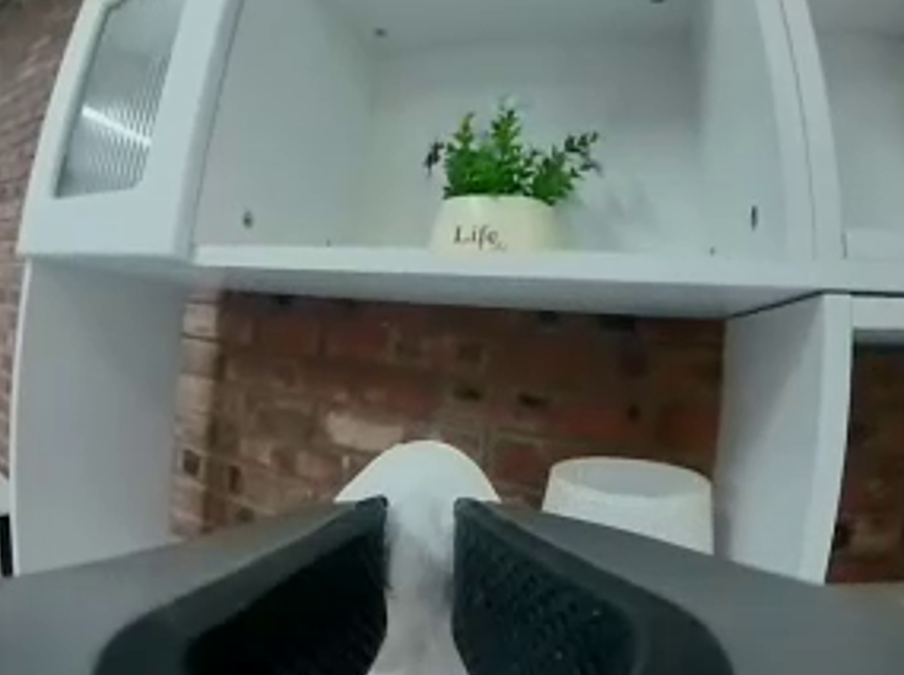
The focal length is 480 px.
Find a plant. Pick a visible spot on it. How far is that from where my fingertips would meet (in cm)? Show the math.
Where the fingertips would meet: at (395, 499), depth ~ 10.7 cm
Plant: at (480, 166), depth ~ 42.2 cm
Forward = object depth - fingertip depth = 42.2 - 10.7 = 31.5 cm
Right of the fingertips ~ 5.7 cm
Down from the fingertips ~ -15.0 cm
Total distance = sqrt(forward**2 + right**2 + down**2) = sqrt(31.5**2 + 5.7**2 + (-15.0)**2) = 35.4 cm
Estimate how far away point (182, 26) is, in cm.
37.4
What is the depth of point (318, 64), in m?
0.483
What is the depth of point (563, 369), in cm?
52.3
